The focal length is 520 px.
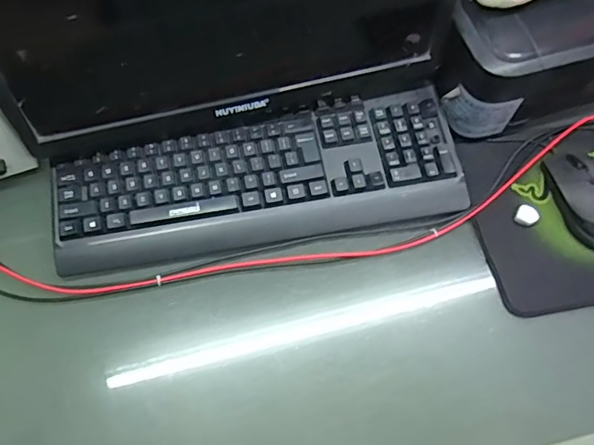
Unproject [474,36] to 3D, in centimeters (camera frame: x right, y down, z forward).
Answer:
(17.4, -18.3, 52.5)

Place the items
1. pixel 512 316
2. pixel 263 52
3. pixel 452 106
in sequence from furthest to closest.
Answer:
pixel 263 52
pixel 452 106
pixel 512 316

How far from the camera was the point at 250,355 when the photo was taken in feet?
1.644

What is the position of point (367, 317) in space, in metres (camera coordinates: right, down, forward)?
(0.069, 0.093, 0.515)

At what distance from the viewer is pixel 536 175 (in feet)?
1.948

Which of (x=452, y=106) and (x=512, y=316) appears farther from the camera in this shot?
(x=452, y=106)

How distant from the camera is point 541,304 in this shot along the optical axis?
0.538 meters

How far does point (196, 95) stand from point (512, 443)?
1.985 feet

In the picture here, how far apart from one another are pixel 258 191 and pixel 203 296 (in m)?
0.122

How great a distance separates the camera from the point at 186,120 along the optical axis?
56.3 cm

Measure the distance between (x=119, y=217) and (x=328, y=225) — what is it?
0.216m

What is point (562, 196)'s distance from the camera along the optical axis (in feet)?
1.852

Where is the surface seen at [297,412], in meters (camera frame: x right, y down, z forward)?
(0.000, 0.176, 0.484)

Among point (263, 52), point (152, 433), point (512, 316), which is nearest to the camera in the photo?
point (152, 433)

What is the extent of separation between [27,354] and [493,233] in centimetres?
49.2

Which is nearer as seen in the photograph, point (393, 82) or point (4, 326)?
point (4, 326)

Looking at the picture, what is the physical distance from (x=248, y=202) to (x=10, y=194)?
0.281 metres

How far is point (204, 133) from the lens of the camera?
56.7 cm

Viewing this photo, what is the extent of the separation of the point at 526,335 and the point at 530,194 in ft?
0.515

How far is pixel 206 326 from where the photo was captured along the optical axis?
0.513 meters

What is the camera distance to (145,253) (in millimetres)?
529

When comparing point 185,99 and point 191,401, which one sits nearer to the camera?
point 191,401

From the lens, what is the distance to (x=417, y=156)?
1.863 ft
